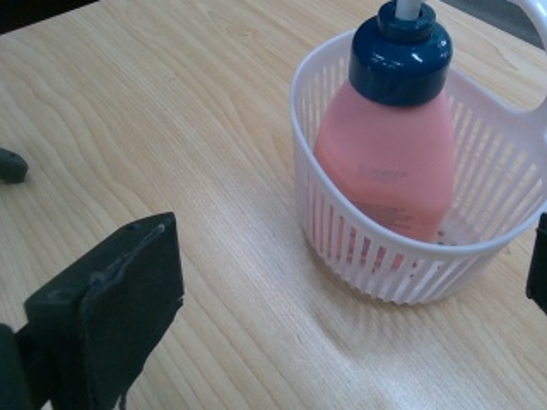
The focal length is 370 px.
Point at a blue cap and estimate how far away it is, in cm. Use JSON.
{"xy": [400, 53], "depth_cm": 13.0}
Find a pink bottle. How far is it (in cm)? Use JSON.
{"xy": [392, 158], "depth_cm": 15.1}
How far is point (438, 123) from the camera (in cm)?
15.0
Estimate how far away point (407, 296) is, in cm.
19.0
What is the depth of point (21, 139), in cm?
29.2
